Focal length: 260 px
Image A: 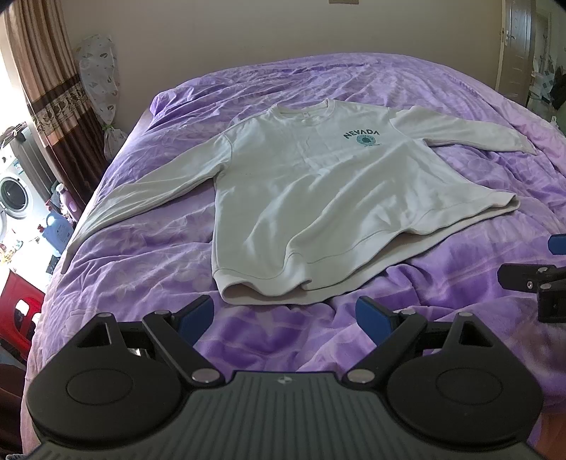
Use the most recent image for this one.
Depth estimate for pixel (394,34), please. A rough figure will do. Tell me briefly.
About 62 inches from the camera.
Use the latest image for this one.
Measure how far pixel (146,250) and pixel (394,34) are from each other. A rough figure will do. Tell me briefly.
Roughly 94 inches.
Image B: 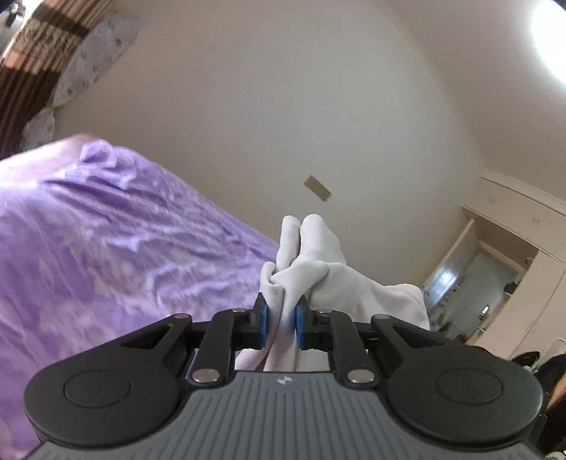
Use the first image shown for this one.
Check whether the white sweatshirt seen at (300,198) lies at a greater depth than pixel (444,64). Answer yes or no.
No
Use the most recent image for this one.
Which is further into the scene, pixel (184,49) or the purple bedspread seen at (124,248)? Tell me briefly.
The farther one is pixel (184,49).
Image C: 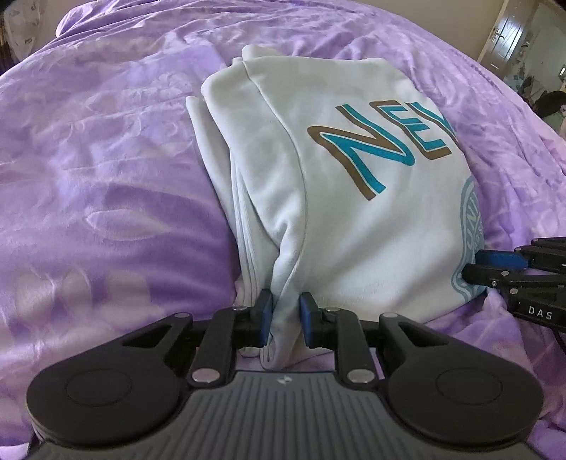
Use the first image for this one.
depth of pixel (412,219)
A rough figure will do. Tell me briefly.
Maybe 14 inches.
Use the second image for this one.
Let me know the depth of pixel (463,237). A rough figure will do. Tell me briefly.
Close to 102 inches.
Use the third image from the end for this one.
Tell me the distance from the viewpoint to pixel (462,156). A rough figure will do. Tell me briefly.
Around 19 inches.
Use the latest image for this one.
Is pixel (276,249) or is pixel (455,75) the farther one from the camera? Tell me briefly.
Farther: pixel (455,75)
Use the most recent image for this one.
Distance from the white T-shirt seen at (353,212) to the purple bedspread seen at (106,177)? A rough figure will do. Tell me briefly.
Estimated: 7 inches.
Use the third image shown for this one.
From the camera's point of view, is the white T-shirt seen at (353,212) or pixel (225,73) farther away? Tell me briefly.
Probably pixel (225,73).
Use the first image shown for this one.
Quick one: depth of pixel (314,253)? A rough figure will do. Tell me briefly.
It's about 14 inches away.
